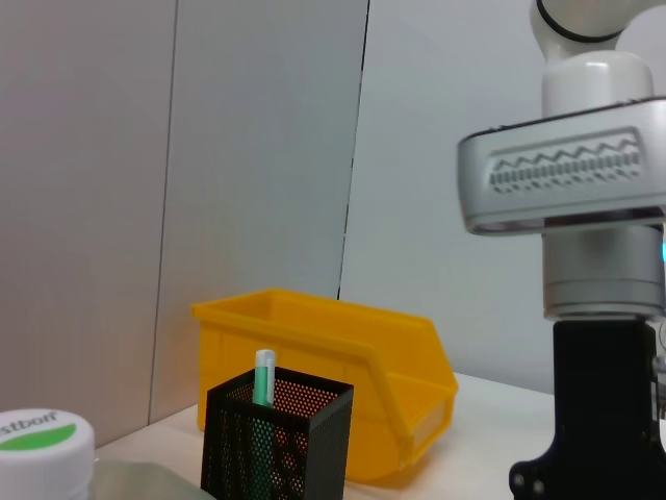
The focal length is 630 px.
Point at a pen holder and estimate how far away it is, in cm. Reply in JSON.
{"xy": [283, 452], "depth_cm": 37.7}
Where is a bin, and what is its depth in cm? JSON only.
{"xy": [368, 361], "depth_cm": 50.0}
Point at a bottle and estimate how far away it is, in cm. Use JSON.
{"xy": [47, 445], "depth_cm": 15.3}
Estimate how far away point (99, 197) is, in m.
0.507
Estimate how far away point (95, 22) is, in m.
0.480
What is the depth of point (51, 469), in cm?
15.0
